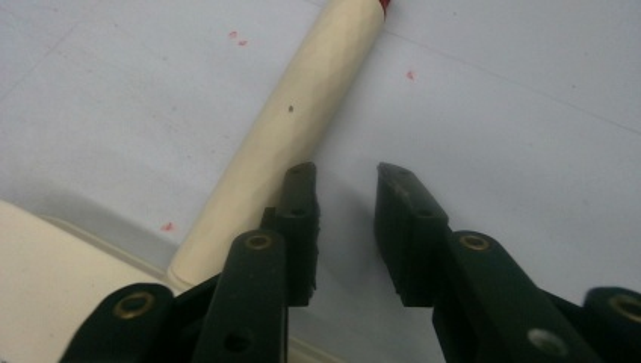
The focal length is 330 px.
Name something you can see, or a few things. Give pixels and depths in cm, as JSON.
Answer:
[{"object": "brush handle", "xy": [298, 129], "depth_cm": 11.2}]

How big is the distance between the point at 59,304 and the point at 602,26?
0.244m

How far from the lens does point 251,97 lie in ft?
0.424

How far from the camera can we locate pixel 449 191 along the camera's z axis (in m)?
0.120

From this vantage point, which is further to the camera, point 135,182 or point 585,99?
point 585,99

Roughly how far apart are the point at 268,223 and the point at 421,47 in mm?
106

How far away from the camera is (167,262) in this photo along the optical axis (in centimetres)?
10.7

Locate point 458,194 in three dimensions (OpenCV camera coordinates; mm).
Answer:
(51, 4, 120)

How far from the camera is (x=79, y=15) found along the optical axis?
0.139 meters

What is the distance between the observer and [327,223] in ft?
0.374

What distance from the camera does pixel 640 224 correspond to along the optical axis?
120 mm

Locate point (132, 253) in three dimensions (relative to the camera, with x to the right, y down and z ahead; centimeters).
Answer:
(-6.2, 2.3, 10.8)

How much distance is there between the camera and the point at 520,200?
0.121 meters

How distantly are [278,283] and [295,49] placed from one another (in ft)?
0.354

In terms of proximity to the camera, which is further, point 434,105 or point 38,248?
point 434,105

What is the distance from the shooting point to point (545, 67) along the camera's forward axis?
0.465 feet

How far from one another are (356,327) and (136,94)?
11.8 centimetres
